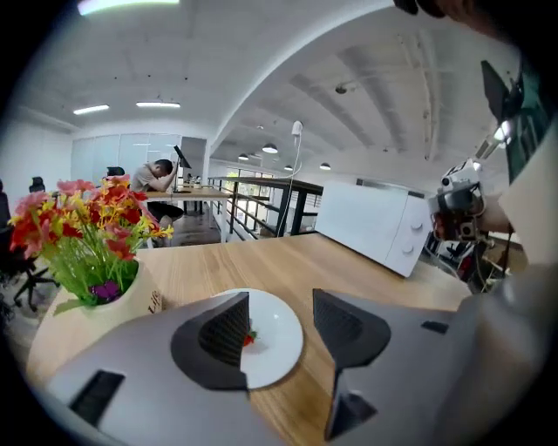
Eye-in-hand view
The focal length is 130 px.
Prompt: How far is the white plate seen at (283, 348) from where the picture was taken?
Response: Measured from the camera, the white plate seen at (283, 348) is 13 centimeters away.

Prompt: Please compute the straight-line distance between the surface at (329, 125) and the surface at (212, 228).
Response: The Euclidean distance from the surface at (329, 125) to the surface at (212, 228) measures 506 centimeters.

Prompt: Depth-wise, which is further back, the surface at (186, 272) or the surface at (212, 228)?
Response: In terms of distance to the camera, between the surface at (186, 272) and the surface at (212, 228) the larger belongs to the surface at (212, 228).

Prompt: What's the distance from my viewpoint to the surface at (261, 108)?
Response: Measured from the camera, the surface at (261, 108) is 339 centimeters away.

